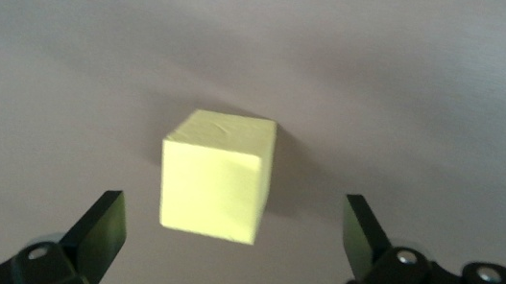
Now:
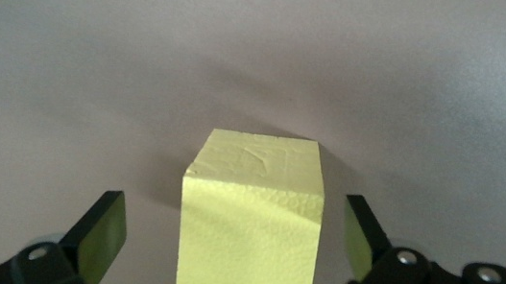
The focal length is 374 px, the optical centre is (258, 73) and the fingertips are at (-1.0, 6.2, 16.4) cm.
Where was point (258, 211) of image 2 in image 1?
[216, 166]
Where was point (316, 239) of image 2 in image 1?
[258, 189]
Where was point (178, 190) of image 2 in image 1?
[159, 150]
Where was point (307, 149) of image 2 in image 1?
[264, 126]
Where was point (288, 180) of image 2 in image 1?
[240, 146]
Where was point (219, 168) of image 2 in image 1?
[191, 136]
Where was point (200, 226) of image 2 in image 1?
[175, 176]
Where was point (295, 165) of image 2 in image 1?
[249, 136]
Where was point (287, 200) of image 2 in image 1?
[237, 159]
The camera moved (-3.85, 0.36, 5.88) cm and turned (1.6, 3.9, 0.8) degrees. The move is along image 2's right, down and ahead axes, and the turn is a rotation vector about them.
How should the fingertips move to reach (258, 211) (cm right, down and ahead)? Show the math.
Same point in image 1: (216, 166)
Lens distortion: small
With the camera's turn undone = (216, 166) rotated by (-1.6, -3.9, -0.8) degrees = (191, 179)
Disparity in x = 191 - 258 = -67 px
Pixels from centre = 191 - 258 = -67 px
Depth = (focal length * move right - pixels from centre * move ahead) / disparity = (374 * (-3.85) - (-67) * 5.88) / (-67) = (-1439.9 - (-393.96)) / (-67) = -1045.94 / (-67) = 15.6 cm
Right of the camera = (x - centre x) * depth / focal length = (258 - 258) * 15.6 / 374 = 0.0 cm
Down from the camera = (y - centre y) * depth / focal length = (211 - 73) * 15.6 / 374 = 5.8 cm
Offset = (right, down, depth) - fingertips = (0.0, 5.8, 15.6) - (-1.0, 6.2, 16.4) = (1.0, -0.4, -0.8) cm
Would closing now pinch that exact spot? yes
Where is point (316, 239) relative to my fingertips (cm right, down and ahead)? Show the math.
Same point in image 1: (258, 189)
Lens distortion: small
With the camera's turn undone = (258, 189) rotated by (-1.6, -3.9, -0.8) degrees = (234, 201)
Disparity in x = 234 - 316 = -82 px
Pixels from centre = 234 - 258 = -24 px
Depth = (focal length * move right - pixels from centre * move ahead) / disparity = (374 * (-3.85) - (-24) * 5.88) / (-82) = (-1439.9 - (-141.12)) / (-82) = -1298.78 / (-82) = 15.8 cm
Right of the camera = (x - centre x) * depth / focal length = (316 - 258) * 15.8 / 374 = 2.5 cm
Down from the camera = (y - centre y) * depth / focal length = (239 - 73) * 15.8 / 374 = 7.0 cm
Offset = (right, down, depth) - fingertips = (2.5, 7.0, 15.8) - (-1.0, 6.2, 16.4) = (3.5, 0.8, -0.6) cm
Would closing now pinch that exact spot? maybe
